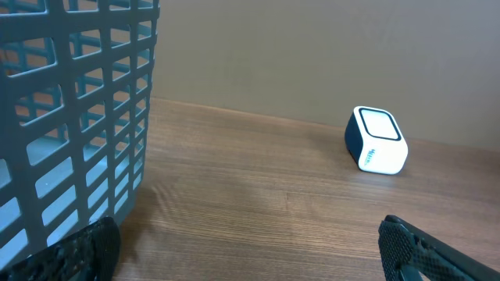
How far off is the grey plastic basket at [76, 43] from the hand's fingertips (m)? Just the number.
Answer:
0.305
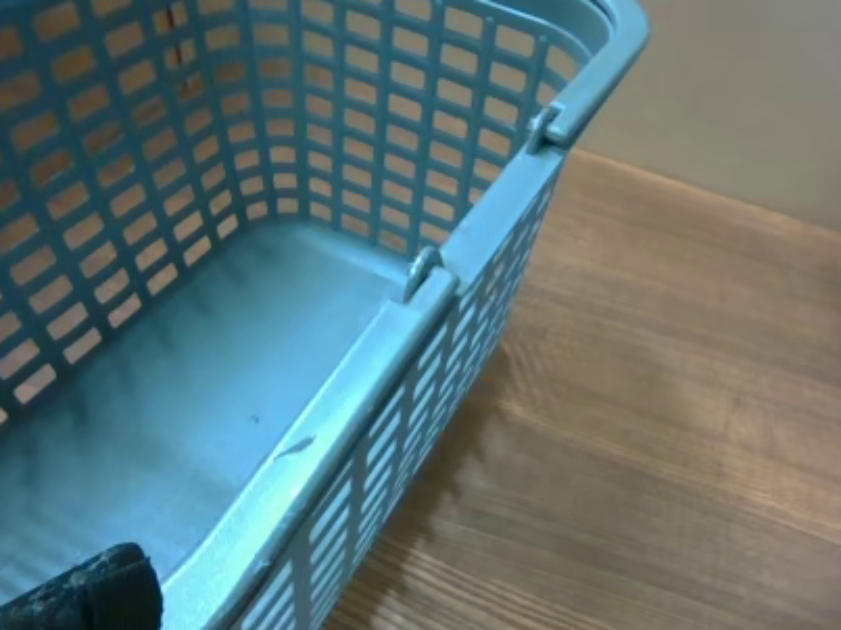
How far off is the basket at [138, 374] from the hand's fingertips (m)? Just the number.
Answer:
0.449
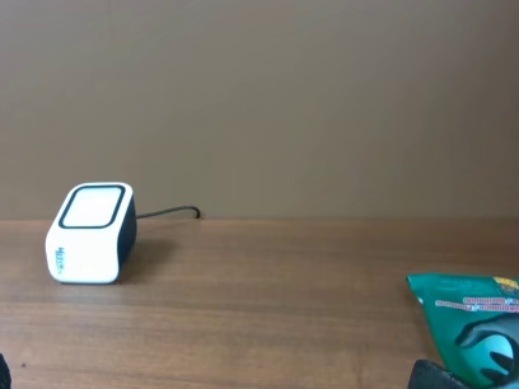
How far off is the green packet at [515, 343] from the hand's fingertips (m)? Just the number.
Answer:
0.348
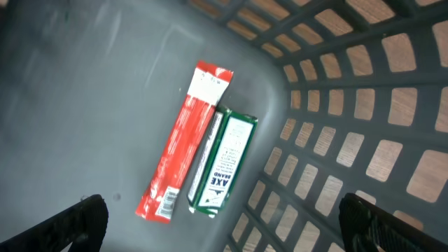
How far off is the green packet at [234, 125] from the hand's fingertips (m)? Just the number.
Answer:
0.107
